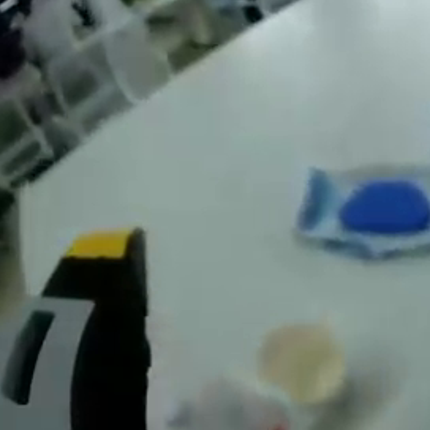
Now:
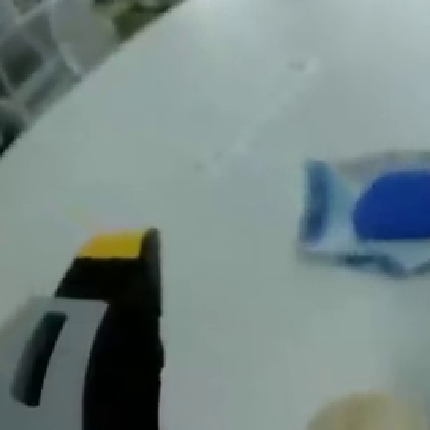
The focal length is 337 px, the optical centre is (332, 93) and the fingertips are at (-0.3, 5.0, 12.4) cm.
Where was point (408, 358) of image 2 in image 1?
[366, 323]
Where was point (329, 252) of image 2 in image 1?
[318, 237]
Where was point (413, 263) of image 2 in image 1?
[381, 249]
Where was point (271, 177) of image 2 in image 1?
[283, 183]
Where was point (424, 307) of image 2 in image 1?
[387, 285]
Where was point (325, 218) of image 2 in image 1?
[318, 212]
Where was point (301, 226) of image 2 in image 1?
[298, 218]
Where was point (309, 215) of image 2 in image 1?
[305, 210]
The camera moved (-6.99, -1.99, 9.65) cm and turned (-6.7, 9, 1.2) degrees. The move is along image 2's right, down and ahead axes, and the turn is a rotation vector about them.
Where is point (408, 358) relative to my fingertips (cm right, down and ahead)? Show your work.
Same point in image 1: (366, 323)
Lens distortion: too large to triangulate
Estimated depth ≈ 20.4 cm
Right of the camera ≈ 6.1 cm
Down from the camera ≈ 21.4 cm
From the fingertips = (right, down, depth) − fingertips = (6.1, 21.4, 20.4) − (-0.3, 5.0, 12.4) = (6.4, 16.4, 8.0) cm
Would the fingertips close on that exact spot? no
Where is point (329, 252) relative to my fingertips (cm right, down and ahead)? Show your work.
Same point in image 1: (318, 237)
Lens distortion: large, but it mostly cancels out here
With the camera's turn undone = (318, 237) rotated by (6.7, -9, -1.2) degrees = (268, 195)
Shift in x = 268 − 329 = -61 px
Pixels from centre = 268 − 332 = -64 px
Depth = (focal length × move right − pixels from centre × move ahead) ÷ shift = (337 × (-6.99) − (-64) × 9.65) ÷ (-61) = (-2355.63 − (-617.6)) ÷ (-61) = -1738.03 ÷ (-61) = 28.5 cm
Right of the camera ≈ -0.3 cm
Down from the camera ≈ 14.6 cm
From the fingertips = (right, down, depth) − fingertips = (-0.3, 14.6, 28.5) − (-0.3, 5.0, 12.4) = (0.0, 9.6, 16.1) cm
Would the fingertips close on that exact spot? no
